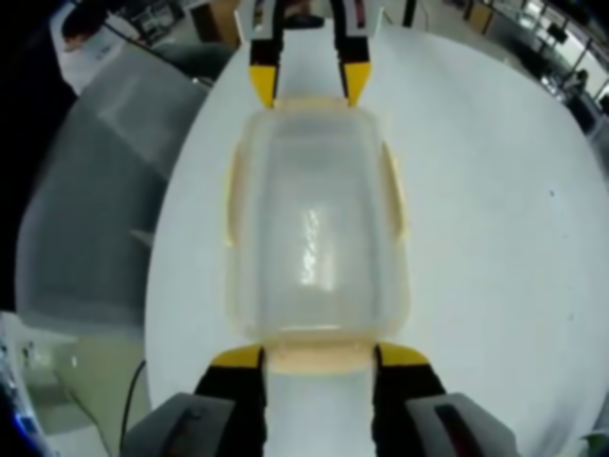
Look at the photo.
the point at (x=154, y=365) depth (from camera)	18.4 centimeters.
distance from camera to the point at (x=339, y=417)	15.4 centimeters.
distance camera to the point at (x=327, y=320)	15.0 centimeters.
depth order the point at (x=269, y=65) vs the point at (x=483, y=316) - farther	The point at (x=483, y=316).
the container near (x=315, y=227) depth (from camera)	17.4 centimeters.
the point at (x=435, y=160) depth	22.7 centimeters.
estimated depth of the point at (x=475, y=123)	24.6 centimeters.
